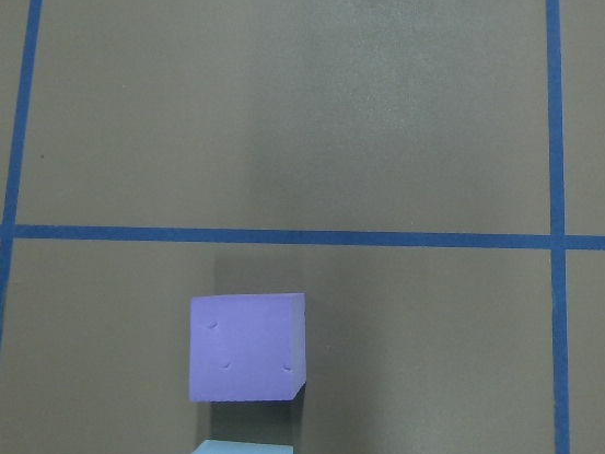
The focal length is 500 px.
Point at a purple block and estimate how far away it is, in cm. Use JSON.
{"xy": [246, 338], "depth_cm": 30.0}
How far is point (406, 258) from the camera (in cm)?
36.1
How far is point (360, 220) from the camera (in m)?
0.365
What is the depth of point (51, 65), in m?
0.391
